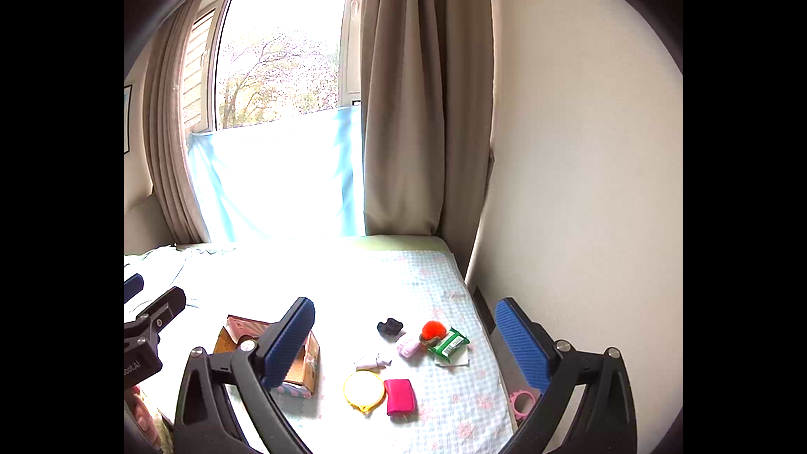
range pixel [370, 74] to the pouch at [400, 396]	106.4 cm
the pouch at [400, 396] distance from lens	41.2 cm
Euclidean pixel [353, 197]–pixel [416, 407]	104.7 cm
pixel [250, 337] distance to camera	52.2 cm
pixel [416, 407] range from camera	41.5 cm
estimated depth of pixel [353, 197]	117.1 cm
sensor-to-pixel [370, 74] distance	65.7 cm
